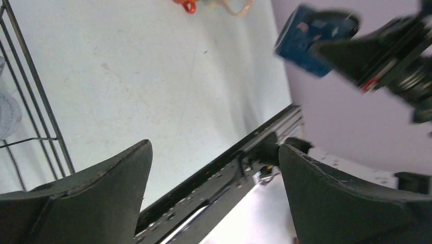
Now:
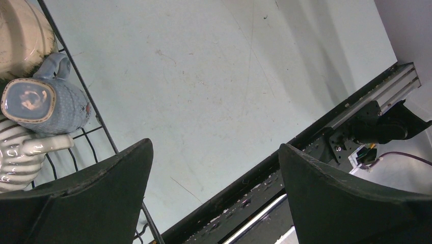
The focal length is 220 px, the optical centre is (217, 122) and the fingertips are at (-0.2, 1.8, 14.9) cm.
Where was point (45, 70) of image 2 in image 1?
out of view
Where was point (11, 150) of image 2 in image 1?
out of view
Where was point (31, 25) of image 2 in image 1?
out of view
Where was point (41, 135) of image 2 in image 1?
out of view
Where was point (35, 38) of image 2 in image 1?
out of view
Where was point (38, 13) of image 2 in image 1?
out of view
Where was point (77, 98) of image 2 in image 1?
[13, 109]
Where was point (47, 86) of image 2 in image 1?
out of view
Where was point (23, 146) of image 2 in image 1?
out of view
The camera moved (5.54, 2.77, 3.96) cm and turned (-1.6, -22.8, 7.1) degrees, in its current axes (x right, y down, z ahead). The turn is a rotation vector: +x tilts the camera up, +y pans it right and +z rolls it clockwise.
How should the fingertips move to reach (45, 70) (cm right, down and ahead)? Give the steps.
Match in image 1: out of view, so can't triangulate
Depth ~ 23.1 cm
Right of the camera ~ -18.3 cm
Down from the camera ~ -5.6 cm
From the fingertips = (right, down, depth) - fingertips = (-18.3, -5.6, 23.1) - (-0.2, 1.8, 14.9) = (-18.1, -7.4, 8.2) cm
Between the fingers? no
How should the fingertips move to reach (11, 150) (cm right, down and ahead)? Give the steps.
Match in image 1: out of view, so can't triangulate
Depth ~ 21.9 cm
Right of the camera ~ -20.7 cm
Down from the camera ~ 2.8 cm
From the fingertips = (right, down, depth) - fingertips = (-20.7, 2.8, 21.9) - (-0.2, 1.8, 14.9) = (-20.5, 1.0, 7.0) cm
Between the fingers? no
